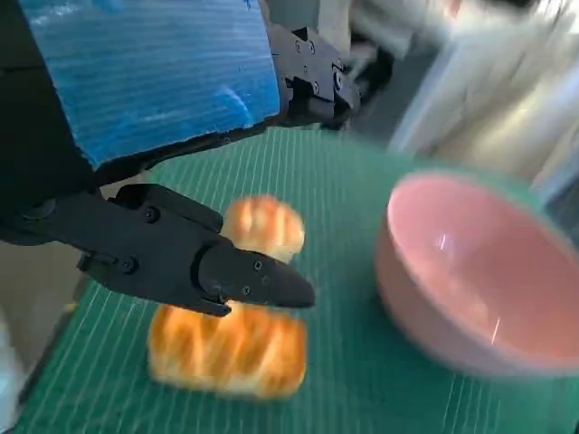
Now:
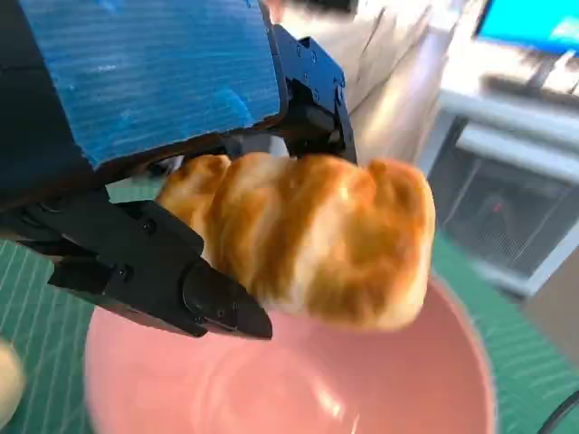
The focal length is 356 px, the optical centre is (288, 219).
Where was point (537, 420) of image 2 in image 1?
out of view
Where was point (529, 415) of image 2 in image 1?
out of view
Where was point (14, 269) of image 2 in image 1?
[268, 177]
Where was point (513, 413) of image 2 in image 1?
out of view
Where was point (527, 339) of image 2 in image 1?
out of view
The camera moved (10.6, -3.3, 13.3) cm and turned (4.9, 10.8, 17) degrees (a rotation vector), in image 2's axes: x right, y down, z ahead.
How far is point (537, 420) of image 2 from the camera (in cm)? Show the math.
Same point in image 1: out of view, so can't triangulate
Estimated depth: about 25.7 cm
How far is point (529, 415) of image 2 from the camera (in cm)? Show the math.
Same point in image 1: out of view, so can't triangulate
Estimated depth: about 25.9 cm
